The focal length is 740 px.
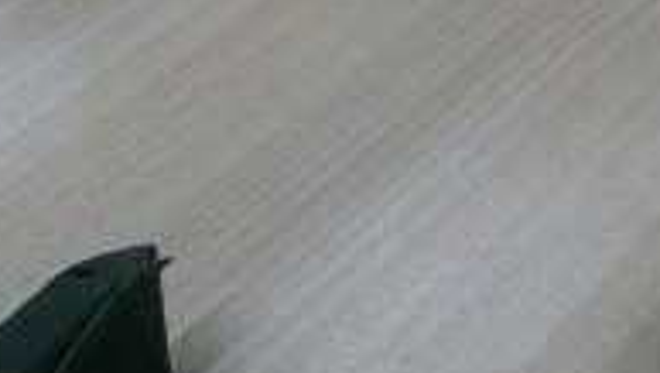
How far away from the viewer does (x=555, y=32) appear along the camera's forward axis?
0.447 feet

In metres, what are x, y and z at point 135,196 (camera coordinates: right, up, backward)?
(-0.031, -0.002, -0.123)

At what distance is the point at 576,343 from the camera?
0.340 ft

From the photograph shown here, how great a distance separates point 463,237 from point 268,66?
0.158 ft

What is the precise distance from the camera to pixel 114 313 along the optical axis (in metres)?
0.078

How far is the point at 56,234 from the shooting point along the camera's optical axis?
12.0 centimetres

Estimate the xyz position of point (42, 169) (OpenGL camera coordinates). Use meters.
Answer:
(-0.047, 0.003, -0.127)

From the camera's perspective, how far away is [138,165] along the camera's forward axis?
0.413 ft

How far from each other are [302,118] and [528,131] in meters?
0.039

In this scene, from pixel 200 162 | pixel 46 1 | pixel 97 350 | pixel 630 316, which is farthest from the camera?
pixel 46 1

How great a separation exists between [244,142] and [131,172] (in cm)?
1.9

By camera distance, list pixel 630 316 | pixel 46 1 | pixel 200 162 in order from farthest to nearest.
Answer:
pixel 46 1 > pixel 200 162 > pixel 630 316

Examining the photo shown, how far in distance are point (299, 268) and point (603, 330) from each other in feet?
0.152

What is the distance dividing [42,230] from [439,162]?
0.210 ft

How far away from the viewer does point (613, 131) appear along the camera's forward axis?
123 millimetres

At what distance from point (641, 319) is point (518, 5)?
6.5 centimetres

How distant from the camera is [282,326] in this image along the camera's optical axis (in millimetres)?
109

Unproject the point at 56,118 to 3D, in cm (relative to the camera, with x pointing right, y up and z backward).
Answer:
(-4.6, 1.1, -13.3)

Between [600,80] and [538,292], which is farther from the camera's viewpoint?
[600,80]

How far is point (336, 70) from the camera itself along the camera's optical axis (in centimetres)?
13.4

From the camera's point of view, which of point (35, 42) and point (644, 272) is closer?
point (644, 272)

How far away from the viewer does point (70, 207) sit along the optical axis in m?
0.123

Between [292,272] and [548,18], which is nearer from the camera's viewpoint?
[292,272]
